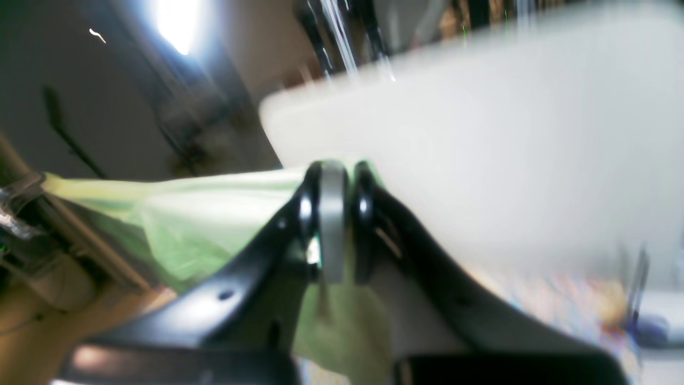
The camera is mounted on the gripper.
Between the spot at 235,141 and the spot at 560,185, the lens is nearest to the spot at 560,185.
Between the spot at 110,129 and the spot at 533,69, the lens is nearest to the spot at 533,69.
Between the spot at 159,105 and the spot at 596,328, the lens is nearest to the spot at 596,328.
The camera is separated from the spot at 80,87 by 8.3ft.
The 3D distance between the spot at 560,185 and the spot at 110,129 comes to 11.0ft.
As the crow flies, the spot at 235,141 to the spot at 80,87 is 4.5ft.
The real-world distance between the spot at 596,328 and the spot at 533,69 is approximately 1.5ft.
